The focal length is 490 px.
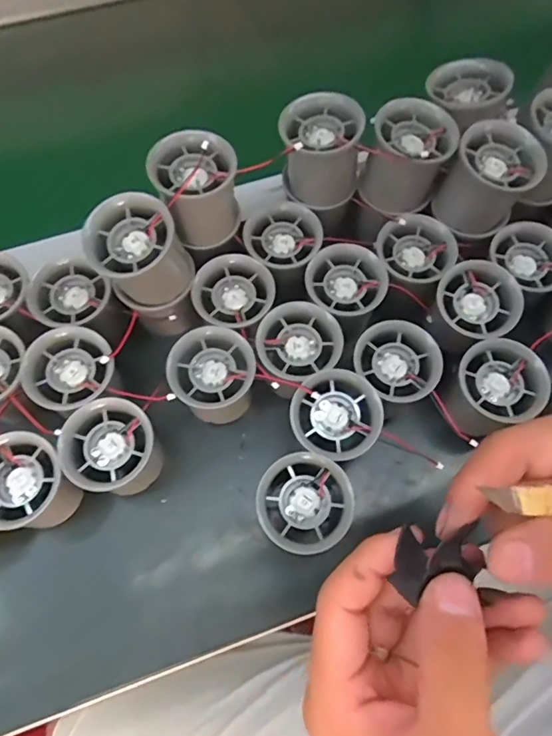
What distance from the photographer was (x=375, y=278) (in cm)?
34.9

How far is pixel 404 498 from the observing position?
0.346 meters

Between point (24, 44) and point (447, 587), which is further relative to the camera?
point (24, 44)

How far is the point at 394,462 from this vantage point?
0.347 meters

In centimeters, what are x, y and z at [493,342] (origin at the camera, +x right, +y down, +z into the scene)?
(14.5, -1.7, 32.7)

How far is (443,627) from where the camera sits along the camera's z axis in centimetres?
17.0

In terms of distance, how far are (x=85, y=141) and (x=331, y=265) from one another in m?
0.758

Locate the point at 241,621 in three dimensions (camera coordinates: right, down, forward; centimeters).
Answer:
(-2.3, 16.6, 32.2)

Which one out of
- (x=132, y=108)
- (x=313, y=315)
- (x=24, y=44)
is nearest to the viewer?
(x=313, y=315)

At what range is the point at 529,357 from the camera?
32.2cm

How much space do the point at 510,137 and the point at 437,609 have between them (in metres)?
0.302

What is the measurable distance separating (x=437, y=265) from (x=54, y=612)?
35.4cm

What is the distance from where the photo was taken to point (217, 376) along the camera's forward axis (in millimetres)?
328

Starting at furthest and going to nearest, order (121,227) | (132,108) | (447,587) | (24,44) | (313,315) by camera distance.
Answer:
(132,108) > (24,44) > (313,315) > (121,227) > (447,587)

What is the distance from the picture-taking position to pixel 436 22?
109.0 cm

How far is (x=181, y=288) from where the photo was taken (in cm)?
33.5

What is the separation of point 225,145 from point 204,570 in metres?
0.281

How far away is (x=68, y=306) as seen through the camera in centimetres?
34.2

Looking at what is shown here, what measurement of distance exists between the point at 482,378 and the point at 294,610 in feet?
0.648

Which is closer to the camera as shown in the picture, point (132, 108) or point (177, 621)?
point (177, 621)

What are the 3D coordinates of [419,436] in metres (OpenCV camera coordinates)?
(0.104, 0.050, 0.355)

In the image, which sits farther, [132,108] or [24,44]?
[132,108]

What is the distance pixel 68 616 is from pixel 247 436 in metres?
0.164
